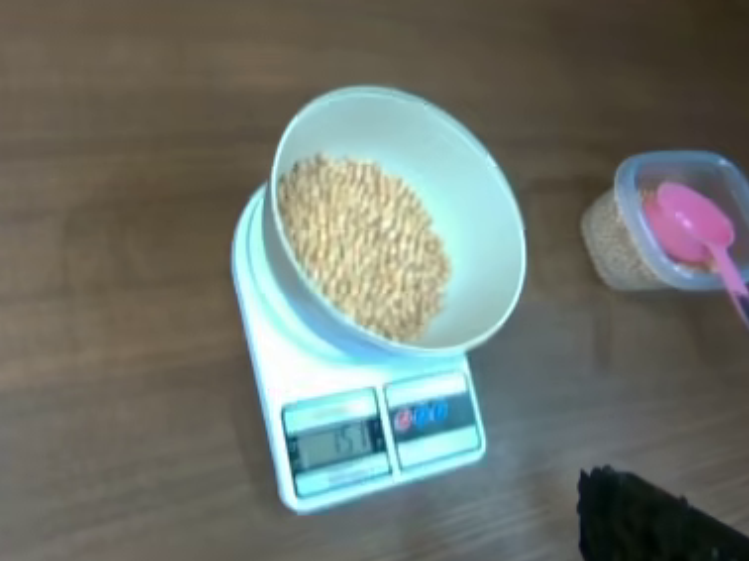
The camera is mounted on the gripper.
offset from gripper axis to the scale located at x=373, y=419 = Right 4.7 centimeters and down 19.1 centimeters
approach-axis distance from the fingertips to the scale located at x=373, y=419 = 25.3 centimeters
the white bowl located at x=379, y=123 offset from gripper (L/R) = Right 5.2 centimeters
